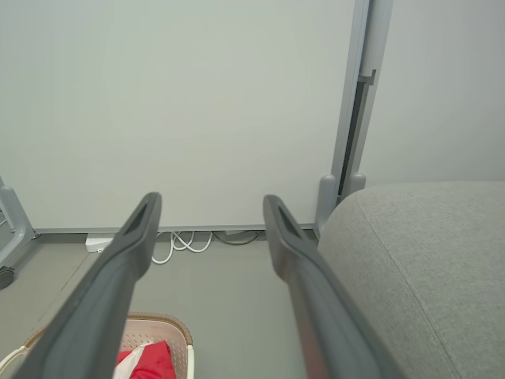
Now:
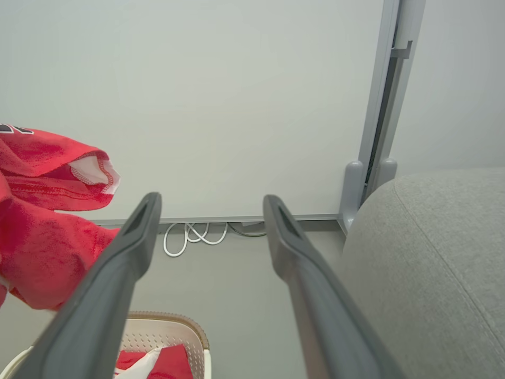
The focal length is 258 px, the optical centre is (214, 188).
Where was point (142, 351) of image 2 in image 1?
[128, 350]
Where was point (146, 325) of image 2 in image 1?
[133, 326]
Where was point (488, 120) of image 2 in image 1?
[445, 140]
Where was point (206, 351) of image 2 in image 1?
[189, 347]
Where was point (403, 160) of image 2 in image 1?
[371, 174]
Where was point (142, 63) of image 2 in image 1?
[134, 81]
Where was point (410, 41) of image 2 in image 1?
[374, 70]
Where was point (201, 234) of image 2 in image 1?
[187, 242]
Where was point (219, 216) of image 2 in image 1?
[205, 225]
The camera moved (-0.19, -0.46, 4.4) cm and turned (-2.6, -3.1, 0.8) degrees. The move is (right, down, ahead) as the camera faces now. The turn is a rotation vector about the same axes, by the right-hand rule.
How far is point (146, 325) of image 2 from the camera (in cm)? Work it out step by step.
Match in image 1: (133, 326)
Lens distortion: small
With the camera's turn undone = (133, 326) rotated by (2.6, 3.1, -0.8) degrees = (152, 310)
Disparity in y = 310 - 325 = -15 px
Pixels from centre = 310 - 188 = 122 px
Depth = (focal length × move down - pixels from centre × move ahead) / disparity = (258 × (-0.46) - 122 × 4.4) / (-15) = (-118.68 - 536.8) / (-15) = -655.48 / (-15) = 43.7 cm
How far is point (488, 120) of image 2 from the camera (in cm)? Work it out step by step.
Match in image 1: (445, 140)
Lens distortion: too large to triangulate
Depth ≈ 54.1 cm
